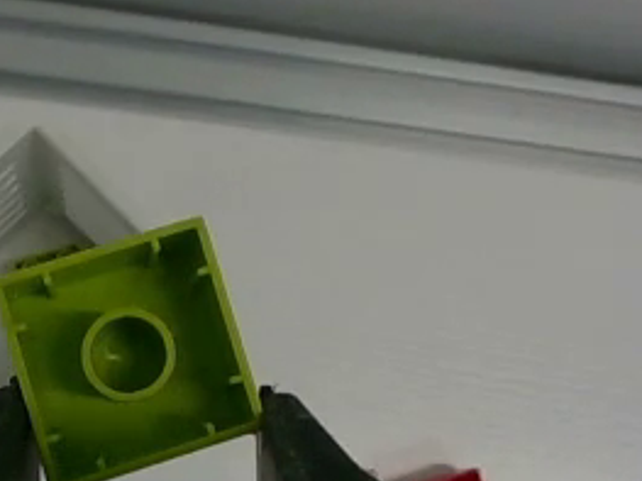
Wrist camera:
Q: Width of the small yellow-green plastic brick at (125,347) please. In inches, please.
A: around 1.3 inches
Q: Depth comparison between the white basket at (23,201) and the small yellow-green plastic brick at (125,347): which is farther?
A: the white basket
